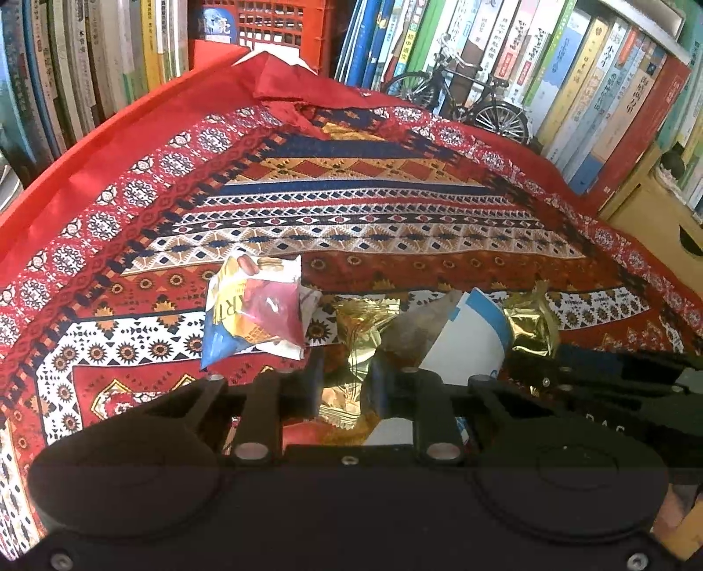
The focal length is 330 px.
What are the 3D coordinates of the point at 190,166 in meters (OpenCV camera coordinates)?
(-0.130, -0.090, 0.236)

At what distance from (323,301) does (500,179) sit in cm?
23.0

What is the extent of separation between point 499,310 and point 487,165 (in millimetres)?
199

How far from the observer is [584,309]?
234mm

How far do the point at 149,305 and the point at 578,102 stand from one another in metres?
0.447

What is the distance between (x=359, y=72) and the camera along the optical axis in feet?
1.075

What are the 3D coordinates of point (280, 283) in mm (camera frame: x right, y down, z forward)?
(-33, 3, 156)

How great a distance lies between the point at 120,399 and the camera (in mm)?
150

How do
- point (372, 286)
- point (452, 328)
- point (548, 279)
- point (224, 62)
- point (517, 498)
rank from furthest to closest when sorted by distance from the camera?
point (224, 62), point (548, 279), point (372, 286), point (452, 328), point (517, 498)

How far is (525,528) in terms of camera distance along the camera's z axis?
1.37 inches

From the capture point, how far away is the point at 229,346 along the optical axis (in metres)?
0.157

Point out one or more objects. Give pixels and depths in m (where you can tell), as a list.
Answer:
- wooden cabinet (659,229)
- colourful snack bag (255,312): 0.147 m
- crumpled gold wrapper (360,325)
- red crate (268,31): 0.306 m
- patterned cloth (351,211): 0.247 m

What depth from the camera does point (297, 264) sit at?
16.5 centimetres

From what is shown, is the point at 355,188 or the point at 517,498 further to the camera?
the point at 355,188

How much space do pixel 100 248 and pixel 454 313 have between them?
0.246 meters

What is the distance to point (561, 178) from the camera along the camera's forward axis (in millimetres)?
318

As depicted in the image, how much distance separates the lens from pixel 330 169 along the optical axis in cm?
27.0
